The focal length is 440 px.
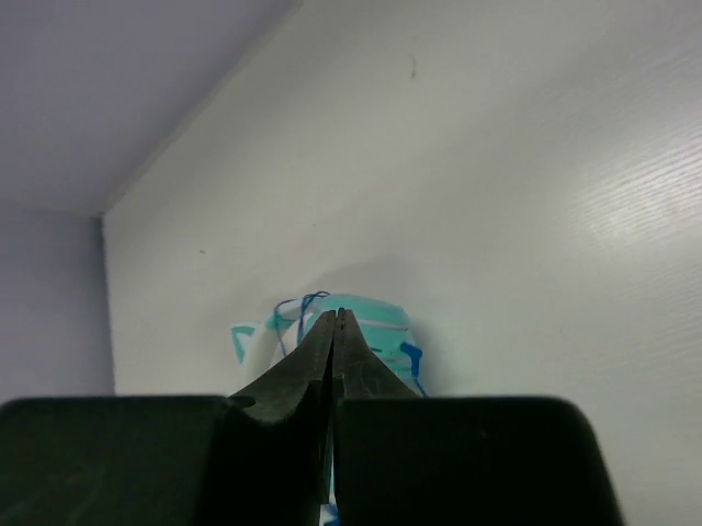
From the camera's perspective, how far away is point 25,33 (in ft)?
1.59

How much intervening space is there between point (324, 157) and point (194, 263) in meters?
0.24

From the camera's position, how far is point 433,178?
373 mm

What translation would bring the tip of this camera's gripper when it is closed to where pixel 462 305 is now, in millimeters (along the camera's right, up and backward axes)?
(92, -12, -196)

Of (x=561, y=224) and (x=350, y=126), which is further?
(x=350, y=126)

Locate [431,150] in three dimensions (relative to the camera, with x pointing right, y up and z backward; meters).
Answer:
(0.068, 0.101, -0.378)

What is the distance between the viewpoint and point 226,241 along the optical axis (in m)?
0.54

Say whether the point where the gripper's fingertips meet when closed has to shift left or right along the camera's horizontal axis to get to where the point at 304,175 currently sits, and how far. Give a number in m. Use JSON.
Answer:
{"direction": "left", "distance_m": 0.048}

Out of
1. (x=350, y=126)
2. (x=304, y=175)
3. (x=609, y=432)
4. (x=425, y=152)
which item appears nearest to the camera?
(x=609, y=432)

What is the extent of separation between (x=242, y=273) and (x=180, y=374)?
175 mm

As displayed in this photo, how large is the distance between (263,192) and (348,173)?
0.13 m

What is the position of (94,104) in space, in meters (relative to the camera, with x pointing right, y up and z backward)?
(-0.358, 0.224, -0.595)

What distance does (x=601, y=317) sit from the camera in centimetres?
28.5

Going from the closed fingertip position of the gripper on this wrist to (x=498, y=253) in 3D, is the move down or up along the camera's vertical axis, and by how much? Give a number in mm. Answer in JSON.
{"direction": "up", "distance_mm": 29}

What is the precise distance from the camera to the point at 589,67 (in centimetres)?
30.6

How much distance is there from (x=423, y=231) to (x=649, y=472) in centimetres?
22.6

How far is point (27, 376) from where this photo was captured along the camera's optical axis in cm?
67.6

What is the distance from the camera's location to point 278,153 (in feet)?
1.64

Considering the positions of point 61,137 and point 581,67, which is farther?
point 61,137

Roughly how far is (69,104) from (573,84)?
0.62 metres

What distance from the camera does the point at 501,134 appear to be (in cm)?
34.1

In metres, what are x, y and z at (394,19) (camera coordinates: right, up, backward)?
(0.040, 0.241, -0.419)

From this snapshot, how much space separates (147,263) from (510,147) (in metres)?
0.55

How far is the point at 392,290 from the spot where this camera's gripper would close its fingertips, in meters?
0.24

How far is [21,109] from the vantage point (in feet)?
1.88

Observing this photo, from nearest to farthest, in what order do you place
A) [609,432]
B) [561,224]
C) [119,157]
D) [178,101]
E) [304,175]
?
1. [609,432]
2. [561,224]
3. [304,175]
4. [178,101]
5. [119,157]
